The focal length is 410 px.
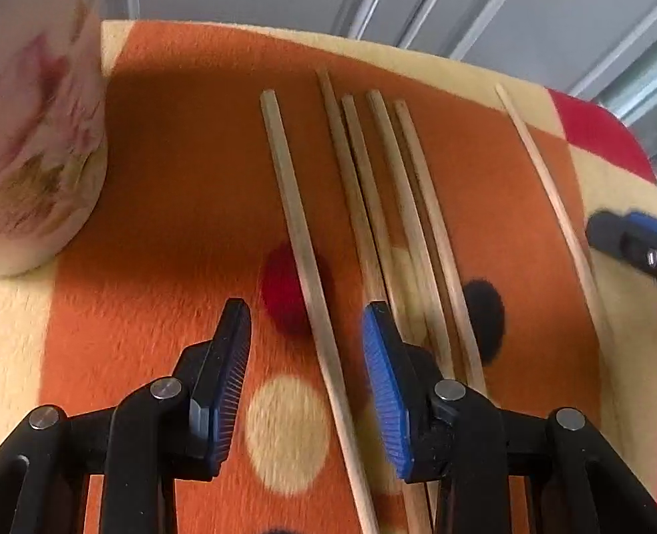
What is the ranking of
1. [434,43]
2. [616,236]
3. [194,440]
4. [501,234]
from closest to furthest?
[194,440] → [616,236] → [501,234] → [434,43]

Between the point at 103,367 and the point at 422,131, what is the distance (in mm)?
171

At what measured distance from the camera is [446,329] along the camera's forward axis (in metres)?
0.160

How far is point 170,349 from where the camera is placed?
0.429 feet

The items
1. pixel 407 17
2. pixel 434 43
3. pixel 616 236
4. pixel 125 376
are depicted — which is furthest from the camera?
pixel 434 43

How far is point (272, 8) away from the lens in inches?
16.23

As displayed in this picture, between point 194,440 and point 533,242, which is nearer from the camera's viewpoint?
point 194,440

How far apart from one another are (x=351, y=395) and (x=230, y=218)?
3.10 inches

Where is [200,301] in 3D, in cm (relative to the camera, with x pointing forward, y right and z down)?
(13.8, -4.4, 1.2)

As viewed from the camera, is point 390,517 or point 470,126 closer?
point 390,517

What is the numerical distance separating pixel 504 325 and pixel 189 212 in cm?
14.0

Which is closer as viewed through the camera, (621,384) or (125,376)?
(125,376)

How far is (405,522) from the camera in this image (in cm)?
13.5

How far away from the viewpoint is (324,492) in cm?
13.1

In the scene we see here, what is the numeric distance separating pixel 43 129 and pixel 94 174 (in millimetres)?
52

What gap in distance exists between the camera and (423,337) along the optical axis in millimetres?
158

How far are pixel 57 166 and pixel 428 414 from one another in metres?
0.107

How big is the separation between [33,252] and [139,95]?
0.083 meters

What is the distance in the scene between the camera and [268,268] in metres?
0.148

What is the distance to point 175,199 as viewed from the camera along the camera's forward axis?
0.145 metres

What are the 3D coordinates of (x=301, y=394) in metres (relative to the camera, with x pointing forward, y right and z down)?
(0.139, -0.009, 0.045)

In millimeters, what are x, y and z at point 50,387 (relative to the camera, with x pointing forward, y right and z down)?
(114, -93, 45)

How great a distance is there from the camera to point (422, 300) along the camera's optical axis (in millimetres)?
163
